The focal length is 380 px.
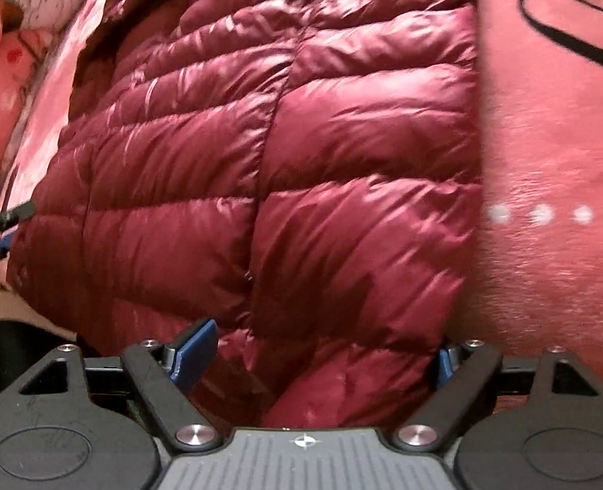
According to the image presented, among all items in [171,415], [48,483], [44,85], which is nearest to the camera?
[48,483]

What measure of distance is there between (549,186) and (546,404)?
0.120 m

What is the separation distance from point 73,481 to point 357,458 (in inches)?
1.85

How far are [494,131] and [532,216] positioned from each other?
48 millimetres

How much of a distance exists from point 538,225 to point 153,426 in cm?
16.2

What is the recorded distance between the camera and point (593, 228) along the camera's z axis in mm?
126

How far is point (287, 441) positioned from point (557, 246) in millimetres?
141

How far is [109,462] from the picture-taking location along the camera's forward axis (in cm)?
4.8

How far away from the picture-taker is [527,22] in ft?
0.526

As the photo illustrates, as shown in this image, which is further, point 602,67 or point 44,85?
point 44,85

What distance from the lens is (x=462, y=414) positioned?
62mm

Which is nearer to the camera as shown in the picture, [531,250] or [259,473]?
[259,473]

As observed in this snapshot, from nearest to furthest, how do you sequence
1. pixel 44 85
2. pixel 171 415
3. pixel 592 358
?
1. pixel 171 415
2. pixel 592 358
3. pixel 44 85

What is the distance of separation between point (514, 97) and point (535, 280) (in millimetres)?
94

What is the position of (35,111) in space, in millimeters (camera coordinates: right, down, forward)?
(-583, -285, 623)

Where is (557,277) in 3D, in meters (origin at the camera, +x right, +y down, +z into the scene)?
(0.109, 0.014, 0.133)

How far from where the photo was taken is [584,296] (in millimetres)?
123

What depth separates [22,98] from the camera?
61.0 centimetres

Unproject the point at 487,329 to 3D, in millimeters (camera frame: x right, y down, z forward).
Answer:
(81, 37, 148)

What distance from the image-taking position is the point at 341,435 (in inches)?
2.34

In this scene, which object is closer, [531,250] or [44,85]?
[531,250]

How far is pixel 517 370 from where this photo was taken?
3.02 inches

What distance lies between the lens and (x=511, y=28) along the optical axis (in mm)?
165
